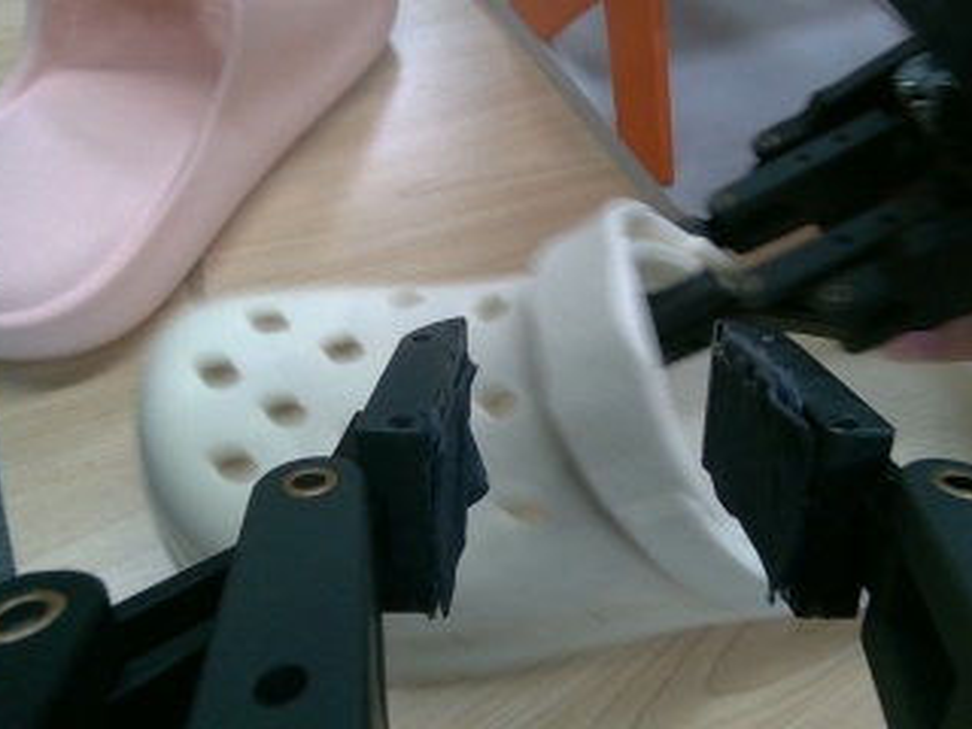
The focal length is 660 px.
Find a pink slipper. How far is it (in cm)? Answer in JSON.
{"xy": [59, 220], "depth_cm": 21.7}
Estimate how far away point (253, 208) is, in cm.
27.0
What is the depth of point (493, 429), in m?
0.153
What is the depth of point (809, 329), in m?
0.155
